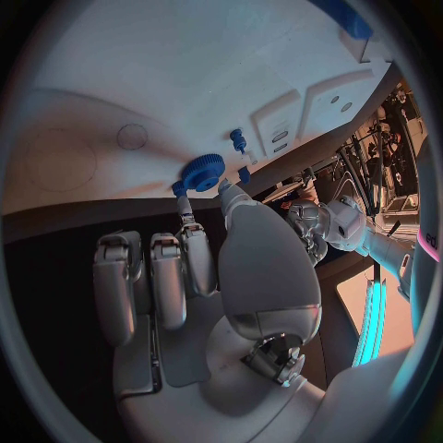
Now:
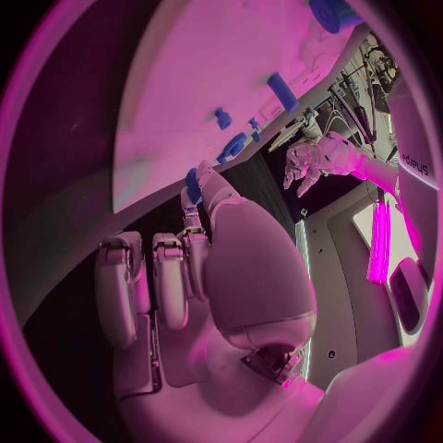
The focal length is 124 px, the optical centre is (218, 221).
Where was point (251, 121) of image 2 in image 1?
[234, 135]
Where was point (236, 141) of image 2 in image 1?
[202, 166]
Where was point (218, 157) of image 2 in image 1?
[173, 186]
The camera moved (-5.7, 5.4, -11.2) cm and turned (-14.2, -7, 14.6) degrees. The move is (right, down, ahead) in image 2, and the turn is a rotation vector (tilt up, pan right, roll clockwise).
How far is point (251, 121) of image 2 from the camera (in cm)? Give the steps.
Same point in image 1: (234, 135)
Lens distortion: too large to triangulate
Depth ≈ 20.6 cm
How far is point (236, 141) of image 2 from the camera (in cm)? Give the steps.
Same point in image 1: (202, 166)
Lens distortion: too large to triangulate
Depth ≈ 23.4 cm
